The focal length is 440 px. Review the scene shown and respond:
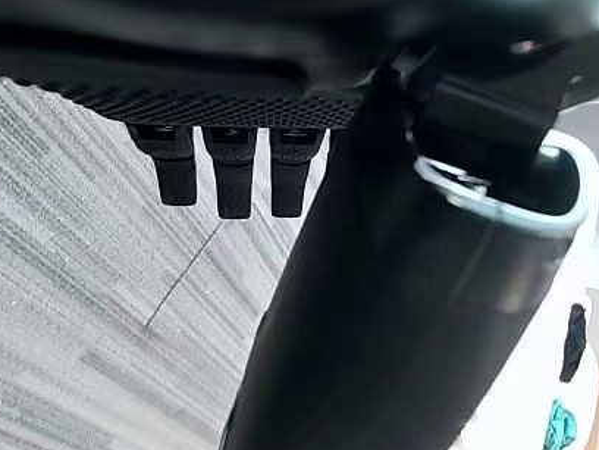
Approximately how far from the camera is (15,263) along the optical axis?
2.087ft

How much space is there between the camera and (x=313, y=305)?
0.07 m

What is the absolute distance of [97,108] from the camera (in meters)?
0.08

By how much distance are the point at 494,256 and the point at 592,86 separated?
0.095ft

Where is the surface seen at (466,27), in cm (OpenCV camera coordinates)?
(2.0, -2.4, 5.5)

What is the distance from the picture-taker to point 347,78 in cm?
6.2

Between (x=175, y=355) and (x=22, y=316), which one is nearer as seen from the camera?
(x=22, y=316)

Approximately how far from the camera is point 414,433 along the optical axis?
0.224 ft

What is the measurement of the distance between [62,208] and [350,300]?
71.9 centimetres

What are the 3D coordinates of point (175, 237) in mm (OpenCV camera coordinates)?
(-249, 25, 881)

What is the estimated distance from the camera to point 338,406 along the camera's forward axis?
0.07 m

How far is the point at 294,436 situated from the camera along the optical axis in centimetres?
7.1

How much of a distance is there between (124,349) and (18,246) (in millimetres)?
295

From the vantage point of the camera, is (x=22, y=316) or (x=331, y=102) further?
(x=22, y=316)

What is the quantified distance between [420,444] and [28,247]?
71.3 cm

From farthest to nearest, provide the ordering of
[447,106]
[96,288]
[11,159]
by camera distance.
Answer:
[96,288]
[11,159]
[447,106]

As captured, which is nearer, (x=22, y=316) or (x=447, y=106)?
(x=447, y=106)

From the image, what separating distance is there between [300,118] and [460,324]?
1.96 inches

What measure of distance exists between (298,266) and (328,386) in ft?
0.06

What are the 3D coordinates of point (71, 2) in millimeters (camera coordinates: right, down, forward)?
(-27, -26, 51)

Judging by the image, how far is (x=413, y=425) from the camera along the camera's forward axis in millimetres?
68

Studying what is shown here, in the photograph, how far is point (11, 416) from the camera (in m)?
0.68

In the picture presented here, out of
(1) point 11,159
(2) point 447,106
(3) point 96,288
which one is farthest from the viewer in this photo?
(3) point 96,288
